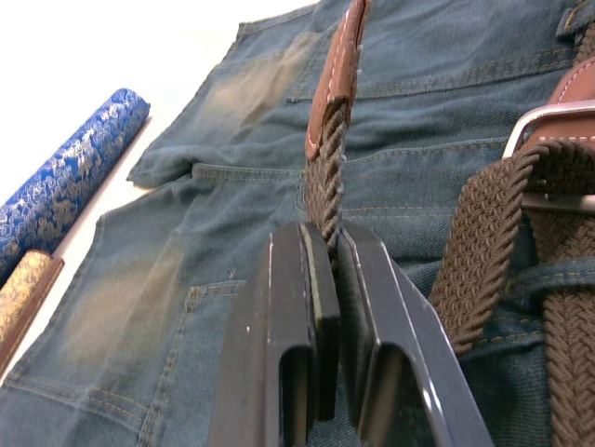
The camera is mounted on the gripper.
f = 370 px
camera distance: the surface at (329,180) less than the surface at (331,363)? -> No
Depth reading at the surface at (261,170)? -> 285 mm
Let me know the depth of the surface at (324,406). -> 67 mm
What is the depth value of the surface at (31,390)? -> 301 mm
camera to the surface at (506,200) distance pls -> 107 mm
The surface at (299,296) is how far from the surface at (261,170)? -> 229 mm
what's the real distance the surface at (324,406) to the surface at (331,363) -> 9 mm
